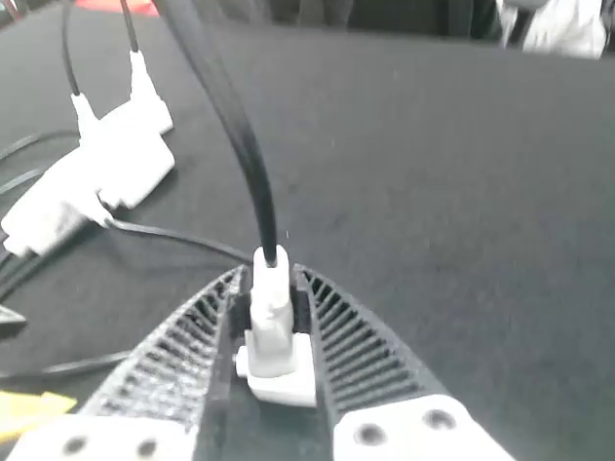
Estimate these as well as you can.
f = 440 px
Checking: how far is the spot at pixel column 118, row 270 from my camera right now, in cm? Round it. 26 centimeters from the camera.
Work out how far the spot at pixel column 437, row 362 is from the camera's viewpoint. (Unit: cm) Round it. Around 20 centimeters.
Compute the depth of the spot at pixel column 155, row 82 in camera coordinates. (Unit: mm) Looks like 417 millimeters.
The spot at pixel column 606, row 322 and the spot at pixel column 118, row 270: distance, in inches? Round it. That's roughly 10 inches.
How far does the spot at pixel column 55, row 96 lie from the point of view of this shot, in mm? Maybe 427 millimeters.
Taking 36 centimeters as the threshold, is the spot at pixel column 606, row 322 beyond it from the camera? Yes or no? no
